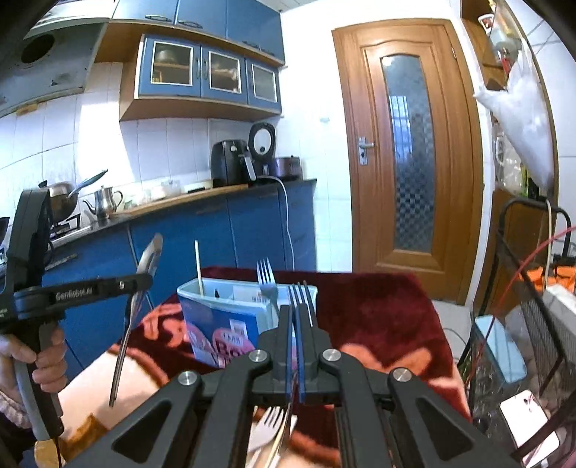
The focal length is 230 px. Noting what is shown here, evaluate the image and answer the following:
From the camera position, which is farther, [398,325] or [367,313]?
[367,313]

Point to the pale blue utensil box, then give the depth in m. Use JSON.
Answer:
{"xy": [231, 311], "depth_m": 0.232}

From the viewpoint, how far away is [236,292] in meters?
0.321

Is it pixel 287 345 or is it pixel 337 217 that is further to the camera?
pixel 337 217

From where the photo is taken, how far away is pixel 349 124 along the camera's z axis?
4.282ft

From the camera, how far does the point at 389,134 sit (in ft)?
3.892

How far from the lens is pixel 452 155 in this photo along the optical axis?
3.293ft

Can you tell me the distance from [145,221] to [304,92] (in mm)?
1367

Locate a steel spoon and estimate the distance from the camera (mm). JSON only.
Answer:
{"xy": [148, 257], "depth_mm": 208}

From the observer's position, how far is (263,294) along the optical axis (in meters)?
0.307

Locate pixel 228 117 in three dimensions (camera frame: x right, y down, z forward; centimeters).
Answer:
(-42.7, -84.2, 145.2)

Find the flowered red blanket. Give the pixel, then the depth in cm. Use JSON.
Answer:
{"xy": [384, 314], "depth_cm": 35.7}

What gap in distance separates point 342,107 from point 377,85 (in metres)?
0.285

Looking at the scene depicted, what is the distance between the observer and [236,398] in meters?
0.052

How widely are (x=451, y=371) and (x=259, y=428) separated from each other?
0.862ft

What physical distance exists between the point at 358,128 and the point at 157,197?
121.3cm

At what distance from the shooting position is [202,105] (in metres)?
1.091

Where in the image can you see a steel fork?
(300,297)

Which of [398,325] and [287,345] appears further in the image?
[398,325]

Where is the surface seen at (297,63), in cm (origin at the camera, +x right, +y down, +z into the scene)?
(6.7, -129.7, 136.6)

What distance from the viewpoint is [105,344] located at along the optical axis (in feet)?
1.769
